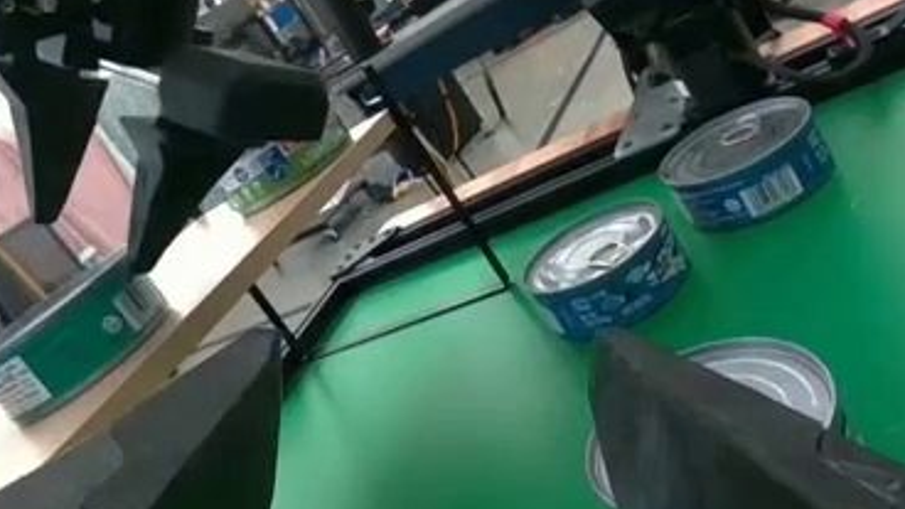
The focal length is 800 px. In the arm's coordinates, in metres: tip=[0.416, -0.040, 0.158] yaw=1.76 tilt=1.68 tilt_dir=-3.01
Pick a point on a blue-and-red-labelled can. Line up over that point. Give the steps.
Blue-and-red-labelled can: pixel (608, 271)
Where the gripper would land: below the image
Offset right in the image ≈ 0.059 m
Offset up in the image ≈ 0.289 m
Image right, in the arm's axes = (cos(yaw), sin(yaw)) = (cos(1.76), sin(1.76)) = (-0.188, 0.982)
Image up, in the arm's axes = (-sin(yaw), cos(yaw)) = (-0.982, -0.188)
Move = offset right × image right + offset up × image up = 0.059 × (-0.188, 0.982) + 0.289 × (-0.982, -0.188) = (-0.295, 0.004) m
Target = tip + move = (0.416, -0.040) + (-0.295, 0.004) = (0.121, -0.036) m
Distance to move = √((-0.295)² + 0.004²) = 0.295 m
Lined up before moving (within 0.02 m)? 0.295 ≥ 0.02, so no
